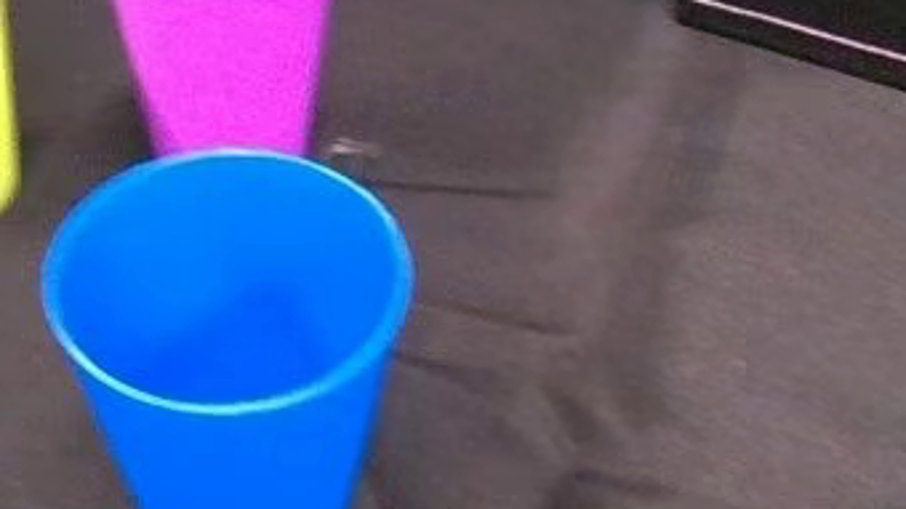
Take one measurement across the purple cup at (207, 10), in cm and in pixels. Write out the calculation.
Physical size: about 5.5 cm
Endpoints: (115, 10), (329, 10)
Size in pixels = 329 - 115 = 214 px
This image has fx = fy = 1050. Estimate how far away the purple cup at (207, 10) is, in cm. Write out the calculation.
Depth = focal length * physical size / size in pixels = 1050 * 5.5 / 214 = 27.0 cm
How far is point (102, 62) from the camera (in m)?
0.369
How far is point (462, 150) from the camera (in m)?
0.339
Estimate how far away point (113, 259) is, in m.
0.207
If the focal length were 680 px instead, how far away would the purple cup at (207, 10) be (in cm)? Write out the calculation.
Depth = focal length * physical size / size in pixels = 680 * 5.5 / 214 = 17.5 cm
